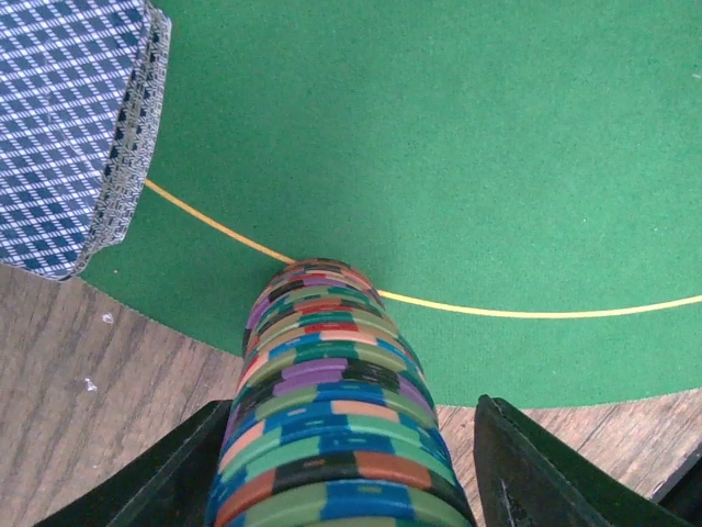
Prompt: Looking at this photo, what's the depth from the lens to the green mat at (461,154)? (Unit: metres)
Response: 0.121 m.

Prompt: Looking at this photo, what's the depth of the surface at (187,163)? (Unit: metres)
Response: 0.118 m.

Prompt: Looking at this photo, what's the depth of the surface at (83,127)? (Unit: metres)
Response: 0.085 m.

